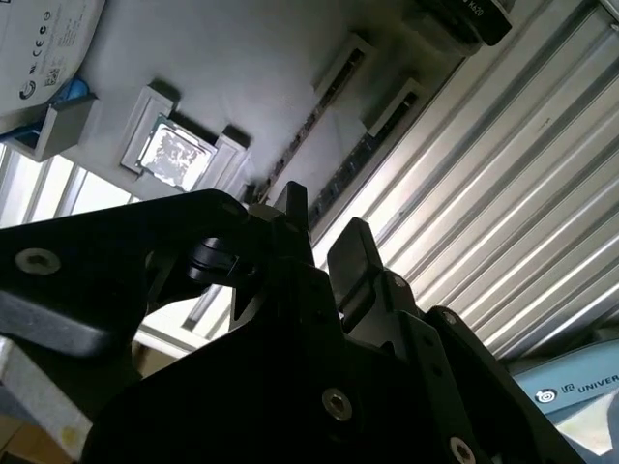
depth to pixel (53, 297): 63 millimetres
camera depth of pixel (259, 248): 104 millimetres
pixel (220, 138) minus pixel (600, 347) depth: -69 millimetres
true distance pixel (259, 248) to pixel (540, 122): 216 millimetres
